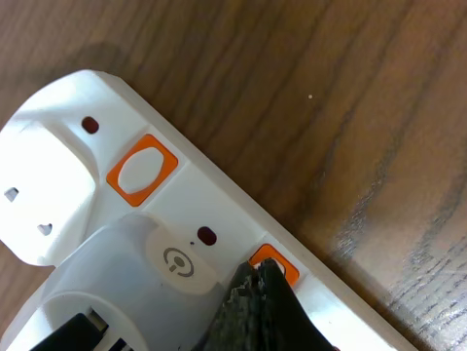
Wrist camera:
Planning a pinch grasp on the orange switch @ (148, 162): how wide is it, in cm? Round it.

2 cm

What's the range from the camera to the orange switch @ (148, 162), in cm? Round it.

11 cm

